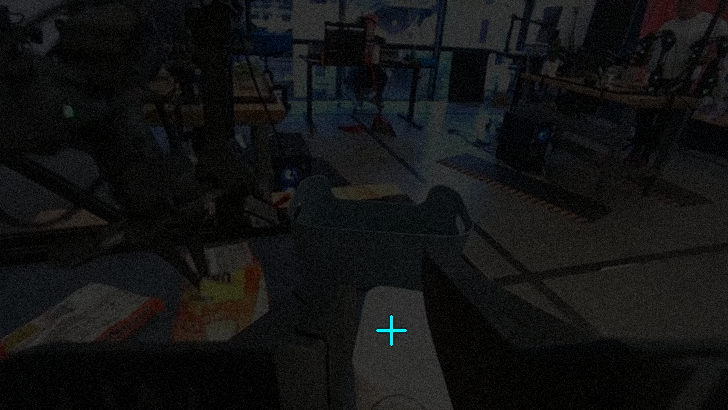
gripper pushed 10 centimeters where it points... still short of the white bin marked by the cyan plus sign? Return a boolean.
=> true
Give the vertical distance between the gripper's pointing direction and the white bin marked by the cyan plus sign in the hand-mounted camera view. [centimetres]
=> down 21.7
